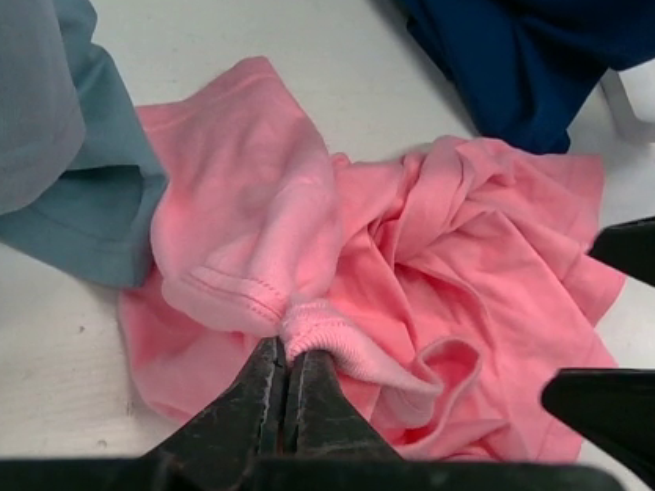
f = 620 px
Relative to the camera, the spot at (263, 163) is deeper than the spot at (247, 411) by 20.8 centimeters.
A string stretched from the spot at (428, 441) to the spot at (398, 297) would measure 7.8 centimeters.
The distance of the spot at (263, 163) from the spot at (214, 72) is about 10.8 centimeters.
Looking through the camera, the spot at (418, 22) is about 42.8 centimeters away.
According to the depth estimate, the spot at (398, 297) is 32.5 centimeters from the camera.
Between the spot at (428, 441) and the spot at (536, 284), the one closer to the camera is the spot at (428, 441).
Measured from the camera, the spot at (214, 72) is 38.2 centimeters away.
